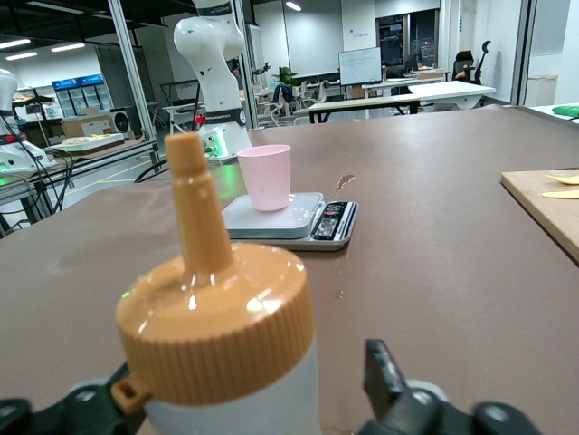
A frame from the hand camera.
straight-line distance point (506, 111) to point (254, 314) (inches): 59.8
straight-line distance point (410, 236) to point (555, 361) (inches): 8.9
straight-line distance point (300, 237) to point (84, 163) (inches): 57.6
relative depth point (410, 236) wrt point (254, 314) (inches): 14.9
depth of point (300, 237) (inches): 17.6
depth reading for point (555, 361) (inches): 9.9
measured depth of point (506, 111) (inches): 51.0
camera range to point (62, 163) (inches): 59.9
